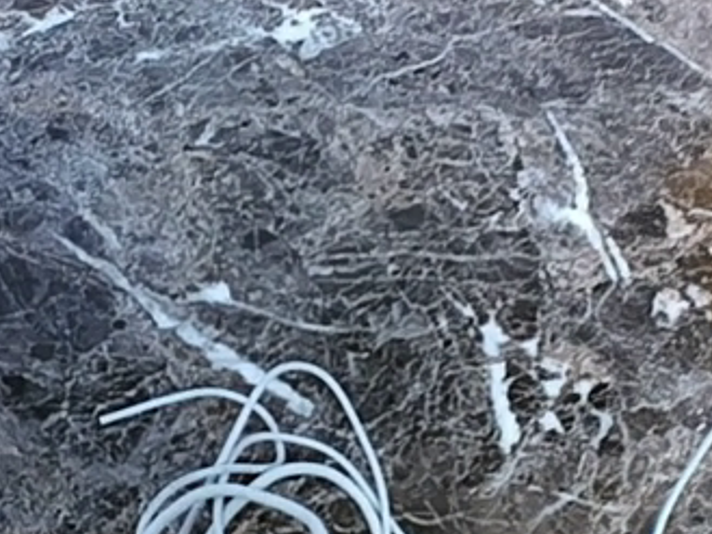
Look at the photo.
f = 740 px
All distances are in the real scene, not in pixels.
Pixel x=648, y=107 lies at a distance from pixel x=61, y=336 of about 23.1 centimeters.
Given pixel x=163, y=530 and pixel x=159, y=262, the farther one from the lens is pixel x=159, y=262.
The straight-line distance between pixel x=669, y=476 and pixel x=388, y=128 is 14.1 centimeters.
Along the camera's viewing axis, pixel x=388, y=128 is 24.2 centimeters out.
